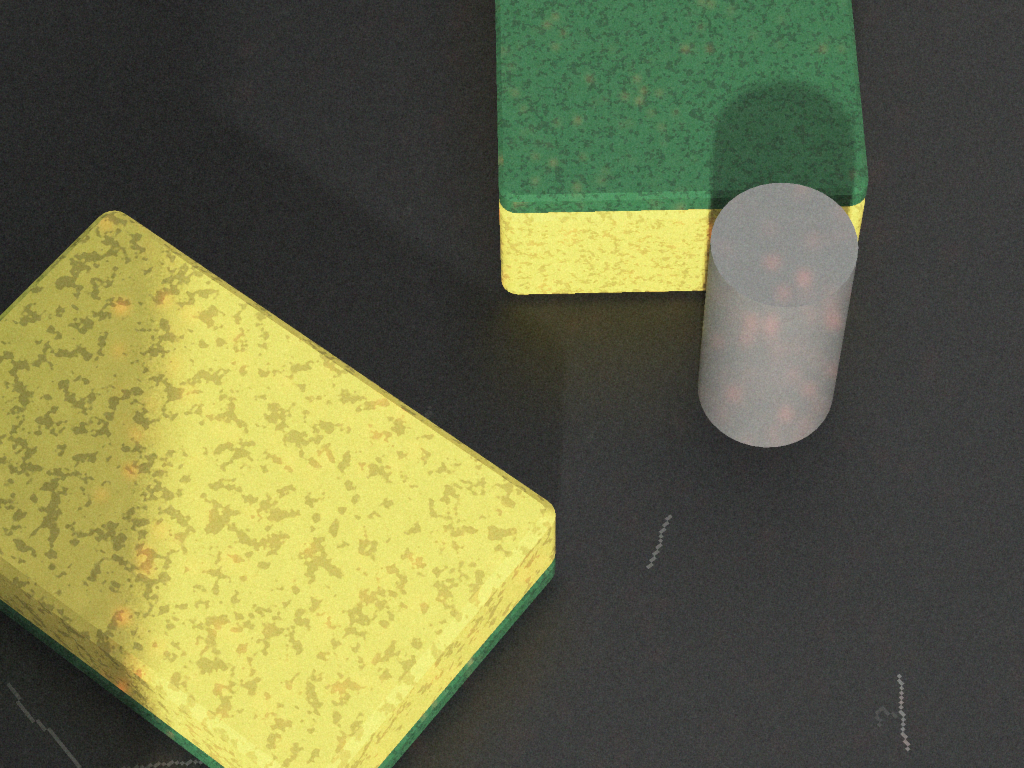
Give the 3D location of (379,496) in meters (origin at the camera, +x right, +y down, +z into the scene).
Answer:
(-0.025, 0.021, 0.534)

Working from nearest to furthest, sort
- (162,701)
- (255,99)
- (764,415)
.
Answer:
1. (162,701)
2. (764,415)
3. (255,99)

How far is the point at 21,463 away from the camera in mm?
539

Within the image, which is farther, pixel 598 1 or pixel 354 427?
pixel 598 1

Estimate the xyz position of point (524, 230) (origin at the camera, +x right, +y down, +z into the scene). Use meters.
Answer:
(0.002, -0.030, 0.563)

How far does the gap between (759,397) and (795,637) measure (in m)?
0.046

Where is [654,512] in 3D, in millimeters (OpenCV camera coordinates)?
(28, 25, 561)

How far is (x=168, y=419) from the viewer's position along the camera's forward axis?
543mm

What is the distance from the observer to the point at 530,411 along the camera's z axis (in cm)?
57.3

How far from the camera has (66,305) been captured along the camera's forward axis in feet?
1.823

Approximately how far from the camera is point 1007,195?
23.49 inches

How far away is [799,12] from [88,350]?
0.156 metres

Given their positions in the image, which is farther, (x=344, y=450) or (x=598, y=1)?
(x=598, y=1)

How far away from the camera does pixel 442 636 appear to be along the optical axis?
520mm

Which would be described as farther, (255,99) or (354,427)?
(255,99)

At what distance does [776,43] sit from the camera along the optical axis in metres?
0.571

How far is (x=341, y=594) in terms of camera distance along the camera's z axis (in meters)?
0.524

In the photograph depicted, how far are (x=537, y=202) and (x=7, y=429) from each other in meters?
0.110

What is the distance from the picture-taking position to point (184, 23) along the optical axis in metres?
0.621

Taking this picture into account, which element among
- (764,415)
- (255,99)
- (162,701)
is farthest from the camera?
(255,99)

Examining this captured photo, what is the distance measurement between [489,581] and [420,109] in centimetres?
12.7

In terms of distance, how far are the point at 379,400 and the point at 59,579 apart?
0.069 meters

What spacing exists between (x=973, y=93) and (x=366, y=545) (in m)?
0.174
